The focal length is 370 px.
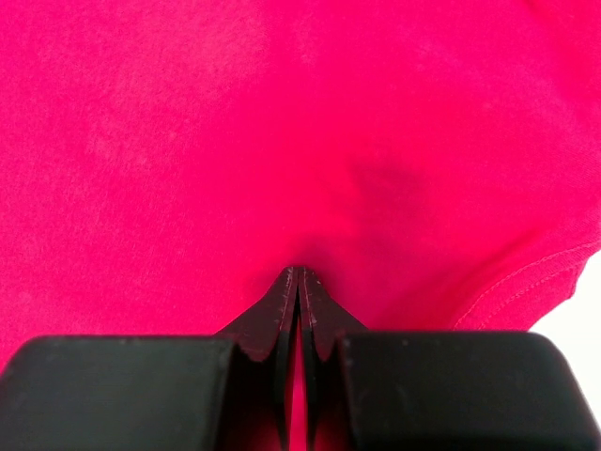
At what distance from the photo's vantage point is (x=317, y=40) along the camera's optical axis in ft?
0.430

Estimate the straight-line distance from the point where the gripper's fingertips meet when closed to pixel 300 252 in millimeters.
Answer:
13

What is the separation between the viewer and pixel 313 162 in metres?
0.136

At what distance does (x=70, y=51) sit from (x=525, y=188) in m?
0.172

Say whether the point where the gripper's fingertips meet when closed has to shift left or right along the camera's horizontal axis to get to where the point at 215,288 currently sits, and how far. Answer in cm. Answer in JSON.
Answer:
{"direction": "left", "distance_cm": 3.2}

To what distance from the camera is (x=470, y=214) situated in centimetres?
14.0

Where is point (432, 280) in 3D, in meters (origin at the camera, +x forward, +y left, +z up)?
(0.144, -0.053, -0.022)

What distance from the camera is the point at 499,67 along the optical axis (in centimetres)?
13.3

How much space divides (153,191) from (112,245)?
2.6 centimetres

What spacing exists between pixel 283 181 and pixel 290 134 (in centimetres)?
1.7

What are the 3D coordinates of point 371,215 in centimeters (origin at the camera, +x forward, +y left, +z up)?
(13.9, -2.8, 0.3)

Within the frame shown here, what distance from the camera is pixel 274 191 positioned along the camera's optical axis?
0.453ft

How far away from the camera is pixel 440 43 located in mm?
131

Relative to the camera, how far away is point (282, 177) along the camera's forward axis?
137 mm

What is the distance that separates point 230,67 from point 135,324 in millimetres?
104

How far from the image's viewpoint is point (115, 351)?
0.033 m

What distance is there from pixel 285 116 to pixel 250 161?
0.069 ft

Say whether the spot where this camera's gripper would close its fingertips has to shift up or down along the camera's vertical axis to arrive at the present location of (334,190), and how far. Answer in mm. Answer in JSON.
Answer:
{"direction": "up", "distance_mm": 33}

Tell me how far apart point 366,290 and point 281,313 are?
0.059 m

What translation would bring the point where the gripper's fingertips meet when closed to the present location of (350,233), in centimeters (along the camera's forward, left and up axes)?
(-0.9, -2.0, 1.7)

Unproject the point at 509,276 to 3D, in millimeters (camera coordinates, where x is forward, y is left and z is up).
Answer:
(143, -83, -21)

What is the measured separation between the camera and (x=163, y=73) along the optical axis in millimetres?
131
